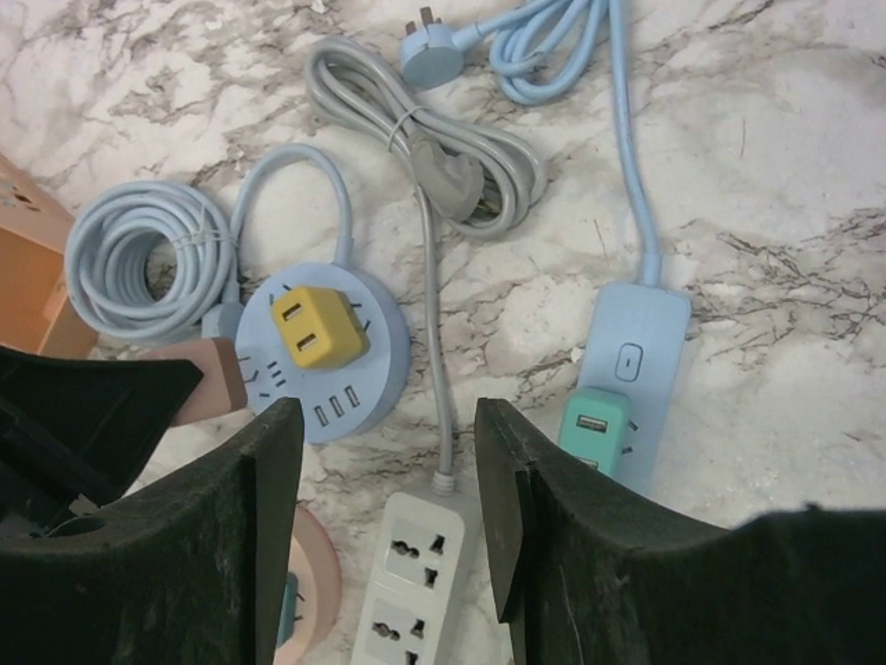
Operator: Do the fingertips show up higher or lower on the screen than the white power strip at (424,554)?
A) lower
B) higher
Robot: B)
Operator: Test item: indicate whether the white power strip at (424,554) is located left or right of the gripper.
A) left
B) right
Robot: B)
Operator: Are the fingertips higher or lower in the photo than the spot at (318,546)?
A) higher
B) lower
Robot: A)
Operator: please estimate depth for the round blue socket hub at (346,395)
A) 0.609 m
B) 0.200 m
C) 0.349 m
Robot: C)
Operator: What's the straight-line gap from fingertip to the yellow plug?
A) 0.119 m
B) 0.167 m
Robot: B)
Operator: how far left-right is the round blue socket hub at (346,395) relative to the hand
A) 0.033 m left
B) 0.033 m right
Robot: A)
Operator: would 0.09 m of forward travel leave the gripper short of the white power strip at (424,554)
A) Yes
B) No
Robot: B)
